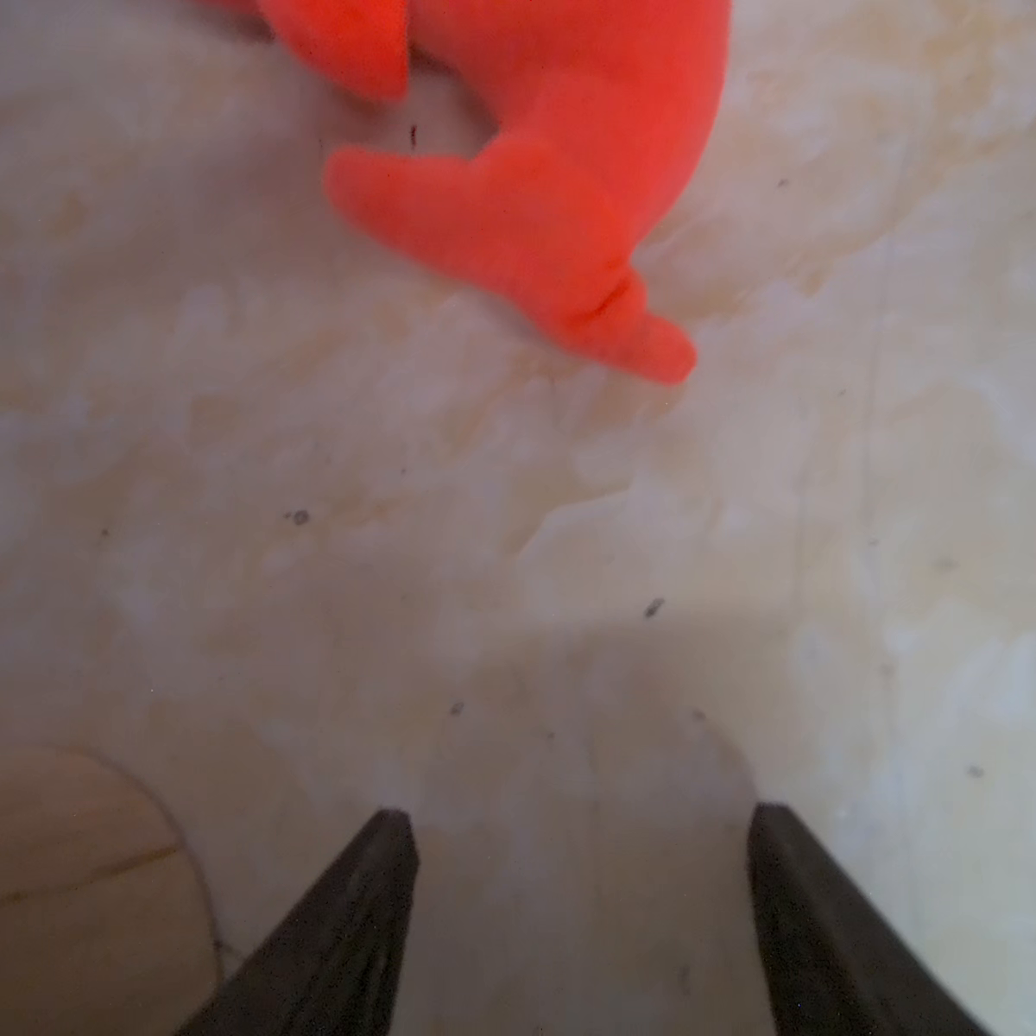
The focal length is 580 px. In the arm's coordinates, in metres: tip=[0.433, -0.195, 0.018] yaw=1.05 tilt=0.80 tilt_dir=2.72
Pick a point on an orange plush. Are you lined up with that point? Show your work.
Orange plush: at (597, 77)
Where the gripper would land if lowered straight down: (580, 833)
Error right in the picture ≈ 0.008 m
Error up in the picture ≈ 0.114 m
Picture right, in the arm's axes = (cos(yaw), sin(yaw)) = (cos(1.05), sin(1.05)) = (0.498, 0.867)
Picture up, in the arm's axes = (-sin(yaw), cos(yaw)) = (-0.867, 0.498)
Move = error right · picture right + error up · picture up = 0.008 · (0.498, 0.867) + 0.114 · (-0.867, 0.498) = (-0.095, 0.064) m
Goal = tip + move = (0.433, -0.195) + (-0.095, 0.064) = (0.338, -0.131) m
Length of the move = √((-0.095)² + 0.064²) = 0.115 m
Lined up (within 0.02 m)? 0.115 ≥ 0.02, so no
